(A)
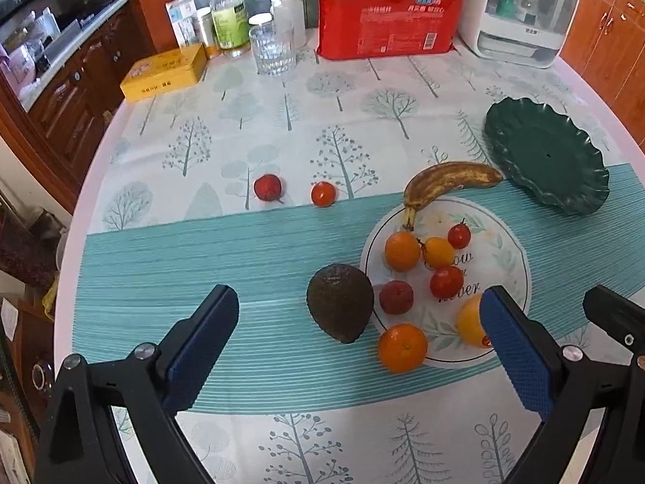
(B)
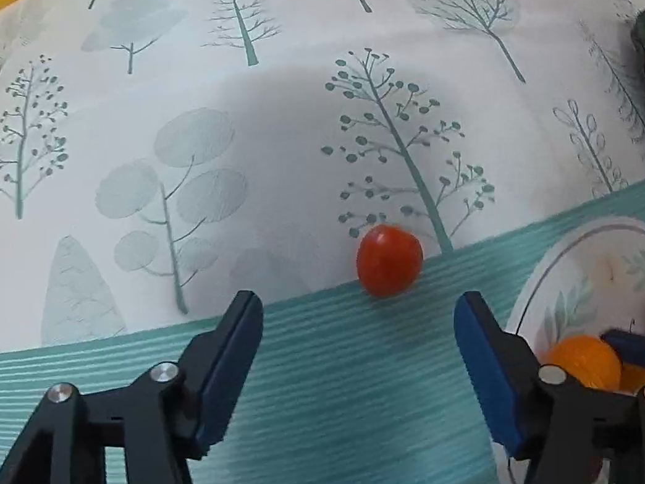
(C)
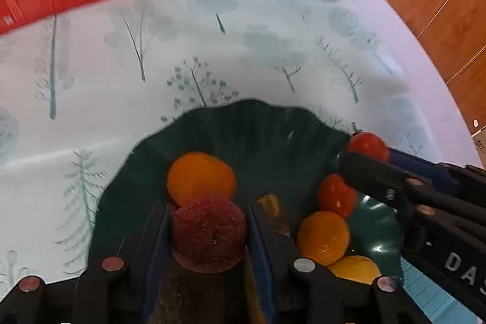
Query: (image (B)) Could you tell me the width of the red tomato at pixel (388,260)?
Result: 29mm
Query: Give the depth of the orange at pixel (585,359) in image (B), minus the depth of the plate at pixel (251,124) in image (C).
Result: -81mm
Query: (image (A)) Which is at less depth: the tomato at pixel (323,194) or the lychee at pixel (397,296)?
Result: the lychee
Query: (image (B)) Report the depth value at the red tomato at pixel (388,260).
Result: 152mm
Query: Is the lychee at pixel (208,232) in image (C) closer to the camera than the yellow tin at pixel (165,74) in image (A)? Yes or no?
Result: yes
